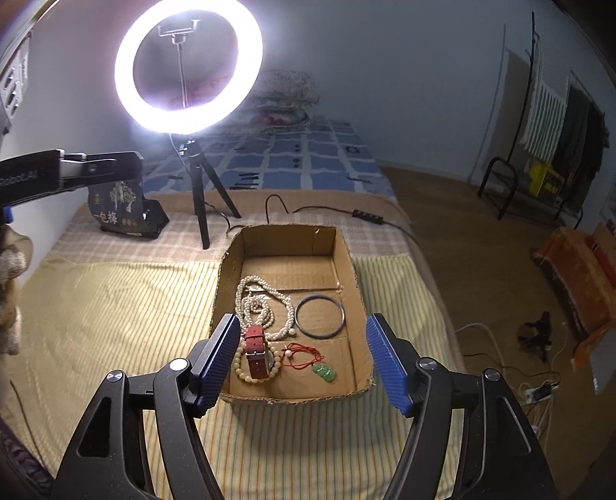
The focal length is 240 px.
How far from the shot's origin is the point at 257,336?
23.8cm

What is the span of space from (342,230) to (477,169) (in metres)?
1.864

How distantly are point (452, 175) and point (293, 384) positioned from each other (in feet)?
6.588

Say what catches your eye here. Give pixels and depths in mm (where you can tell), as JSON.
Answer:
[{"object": "cardboard box", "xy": [356, 277]}, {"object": "beaded bracelet", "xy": [239, 372]}, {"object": "tangled red cord", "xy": [302, 356]}, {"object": "green pendant", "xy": [325, 372], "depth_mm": 259}]

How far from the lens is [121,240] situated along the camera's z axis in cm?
42.7

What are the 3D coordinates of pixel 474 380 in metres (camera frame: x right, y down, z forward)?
(0.065, 0.048, 0.063)

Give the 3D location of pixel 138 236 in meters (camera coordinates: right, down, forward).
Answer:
(-0.372, -0.043, 0.440)

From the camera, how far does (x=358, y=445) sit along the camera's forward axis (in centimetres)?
19.9

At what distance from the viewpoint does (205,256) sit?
0.407 m

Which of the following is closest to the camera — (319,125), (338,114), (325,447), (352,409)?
(325,447)

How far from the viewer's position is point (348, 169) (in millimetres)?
750

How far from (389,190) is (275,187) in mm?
331

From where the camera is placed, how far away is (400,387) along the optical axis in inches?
2.74

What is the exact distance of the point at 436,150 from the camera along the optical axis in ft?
4.854

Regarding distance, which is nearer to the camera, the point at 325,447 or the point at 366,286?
the point at 325,447

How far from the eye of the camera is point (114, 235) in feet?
1.436

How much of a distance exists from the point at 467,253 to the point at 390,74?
120.6cm

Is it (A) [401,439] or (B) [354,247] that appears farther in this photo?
(B) [354,247]
